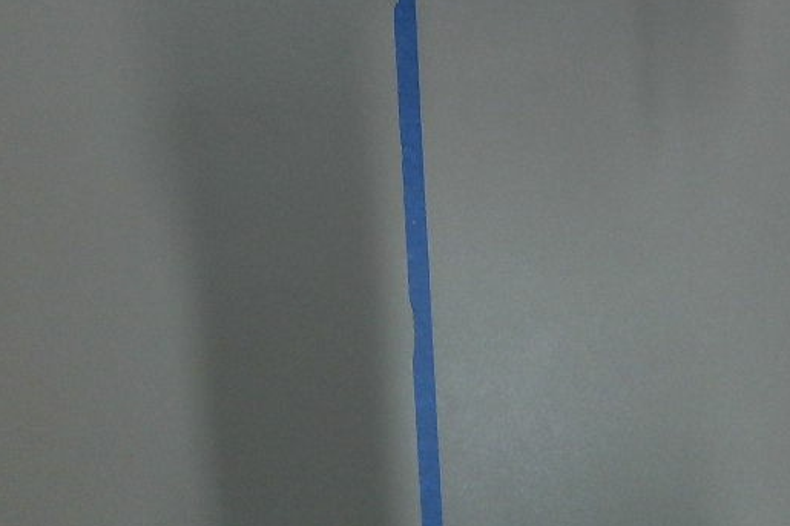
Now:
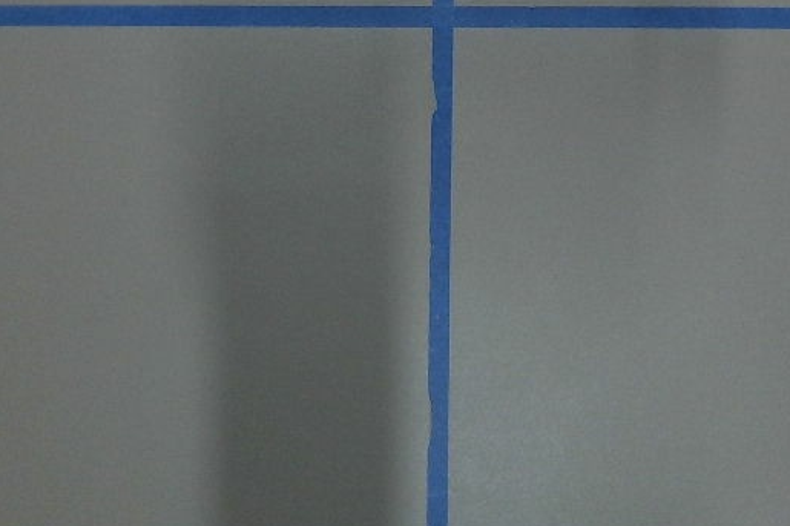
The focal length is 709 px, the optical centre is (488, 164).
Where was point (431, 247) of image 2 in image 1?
[403, 150]
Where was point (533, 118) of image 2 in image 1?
[502, 6]
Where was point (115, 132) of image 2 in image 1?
[60, 46]
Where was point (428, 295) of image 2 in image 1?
[403, 200]
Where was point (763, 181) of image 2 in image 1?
[753, 60]
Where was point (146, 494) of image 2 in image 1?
[130, 417]
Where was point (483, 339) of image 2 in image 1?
[464, 243]
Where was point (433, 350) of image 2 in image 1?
[412, 257]
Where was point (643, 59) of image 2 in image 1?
out of view
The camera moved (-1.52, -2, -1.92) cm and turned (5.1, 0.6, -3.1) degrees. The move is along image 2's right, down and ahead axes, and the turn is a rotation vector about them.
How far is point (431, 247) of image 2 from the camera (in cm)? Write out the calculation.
Match in image 1: (403, 150)
Lens distortion: small
With the camera's turn undone = (403, 150) rotated by (-5.1, -0.6, 3.1) degrees = (394, 208)
Parallax in y = 208 - 247 = -39 px
Pixels from centre = 208 - 164 = 44 px
Depth = (focal length * move down - pixels from centre * move ahead) / parallax = (709 * (-2) - 44 * (-1.92)) / (-39) = (-1418 - (-84.48)) / (-39) = -1333.52 / (-39) = 34.2 cm
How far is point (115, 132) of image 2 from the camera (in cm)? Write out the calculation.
Match in image 1: (60, 46)
Lens distortion: small
With the camera's turn undone = (60, 46) rotated by (-5.1, -0.6, 3.1) degrees = (60, 87)
Parallax in x = 60 - 115 = -55 px
Pixels from centre = 60 - 488 = -428 px
Depth = (focal length * move right - pixels from centre * move ahead) / parallax = (709 * (-1.52) - (-428) * (-1.92)) / (-55) = (-1077.68 - 821.76) / (-55) = -1899.44 / (-55) = 34.5 cm
